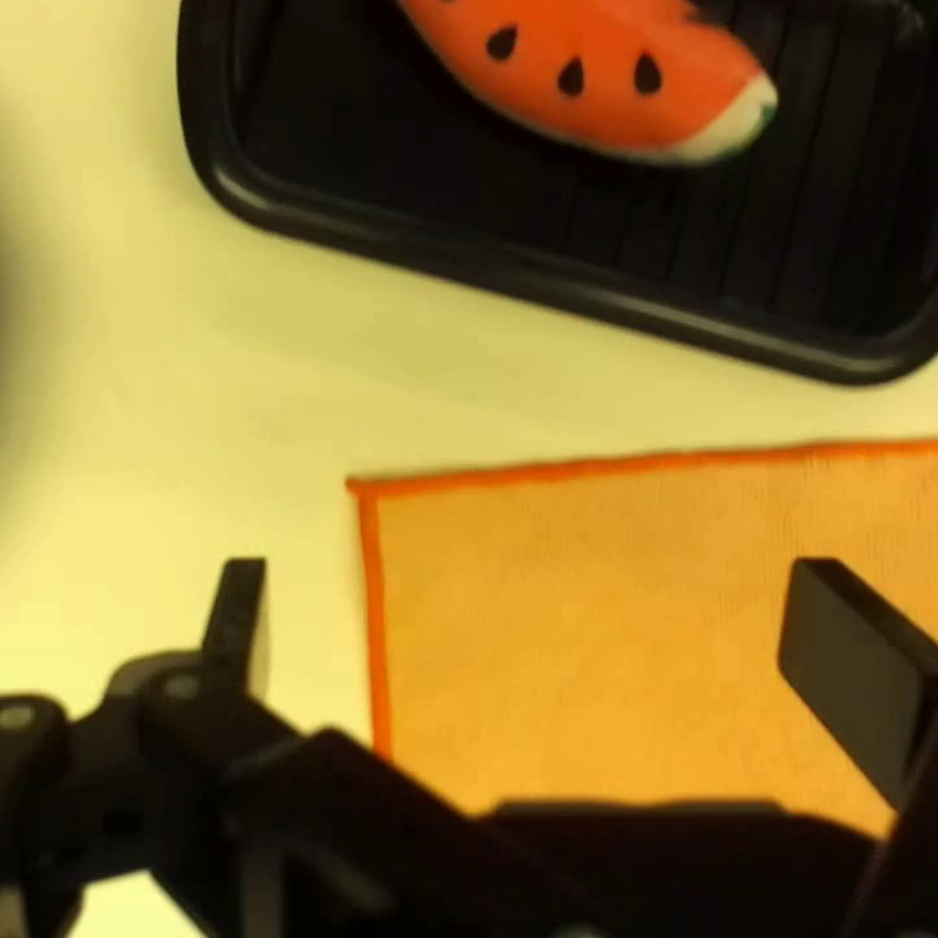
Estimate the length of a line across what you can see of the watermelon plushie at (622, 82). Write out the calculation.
Physical size ≈ 8.5 cm
Opposite edges: (459, 82), (773, 82)
Size in pixels = 773 − 459 = 314 px
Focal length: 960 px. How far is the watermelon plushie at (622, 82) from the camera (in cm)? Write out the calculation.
Distance = focal length × physical size / size in pixels = 960 × 8.5 / 314 = 26.0 cm
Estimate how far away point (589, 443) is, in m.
0.306
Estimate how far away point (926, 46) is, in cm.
30.5
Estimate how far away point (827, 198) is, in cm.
30.6
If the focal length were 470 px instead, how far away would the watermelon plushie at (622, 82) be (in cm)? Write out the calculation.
Distance = focal length × physical size / size in pixels = 470 × 8.5 / 314 = 12.7 cm
